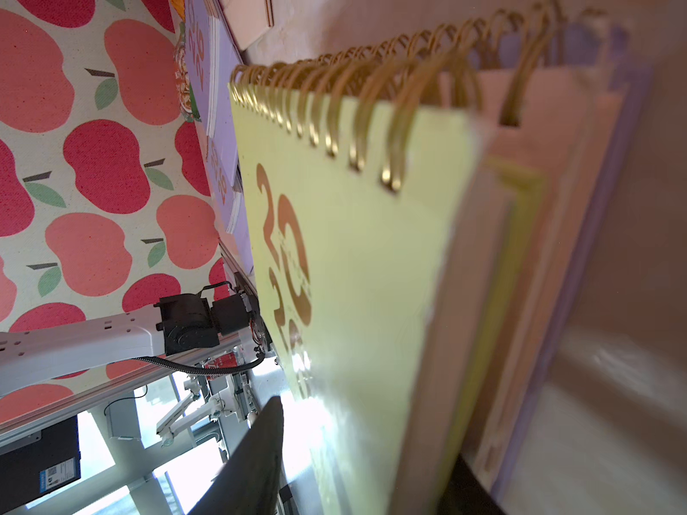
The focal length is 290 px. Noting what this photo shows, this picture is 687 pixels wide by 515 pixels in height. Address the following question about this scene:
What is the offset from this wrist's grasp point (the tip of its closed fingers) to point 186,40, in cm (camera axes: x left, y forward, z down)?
(21.5, 28.9, -32.7)

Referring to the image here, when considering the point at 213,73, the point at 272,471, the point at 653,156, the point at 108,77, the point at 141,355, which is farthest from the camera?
the point at 108,77

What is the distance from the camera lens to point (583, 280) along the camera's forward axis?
0.266 ft

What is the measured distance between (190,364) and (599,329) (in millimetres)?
543

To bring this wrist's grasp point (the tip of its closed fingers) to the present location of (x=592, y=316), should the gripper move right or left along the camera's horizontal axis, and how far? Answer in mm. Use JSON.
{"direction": "right", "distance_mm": 70}

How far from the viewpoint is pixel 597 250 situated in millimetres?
77

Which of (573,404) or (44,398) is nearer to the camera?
(573,404)

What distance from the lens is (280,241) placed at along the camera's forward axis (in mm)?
127

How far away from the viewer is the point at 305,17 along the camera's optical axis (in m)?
0.162

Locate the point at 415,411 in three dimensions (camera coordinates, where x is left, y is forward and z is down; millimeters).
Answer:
(-13, 55, 27)

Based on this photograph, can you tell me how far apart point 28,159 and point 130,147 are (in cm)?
17.0

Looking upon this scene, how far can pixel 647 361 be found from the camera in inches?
2.93

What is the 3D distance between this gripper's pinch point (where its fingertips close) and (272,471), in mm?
25

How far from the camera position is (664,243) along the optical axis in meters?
0.066

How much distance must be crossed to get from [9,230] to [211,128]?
21.55 inches

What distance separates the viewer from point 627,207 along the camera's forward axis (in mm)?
69

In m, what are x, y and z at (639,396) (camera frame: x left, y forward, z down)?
(-0.078, 0.078, 0.034)

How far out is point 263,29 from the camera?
207 mm

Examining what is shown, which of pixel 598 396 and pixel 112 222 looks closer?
pixel 598 396

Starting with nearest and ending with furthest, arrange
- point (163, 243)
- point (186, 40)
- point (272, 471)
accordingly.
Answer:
point (272, 471), point (186, 40), point (163, 243)

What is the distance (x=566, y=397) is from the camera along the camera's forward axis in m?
0.094

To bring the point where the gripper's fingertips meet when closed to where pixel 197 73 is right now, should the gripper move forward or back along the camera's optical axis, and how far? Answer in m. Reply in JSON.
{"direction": "forward", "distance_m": 0.267}

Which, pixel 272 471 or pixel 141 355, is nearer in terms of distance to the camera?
pixel 272 471

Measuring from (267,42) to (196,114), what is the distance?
14.47 inches

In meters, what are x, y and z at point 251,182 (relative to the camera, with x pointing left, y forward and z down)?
(0.049, 0.153, -0.038)

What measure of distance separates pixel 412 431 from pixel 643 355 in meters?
0.066

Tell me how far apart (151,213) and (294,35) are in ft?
2.246
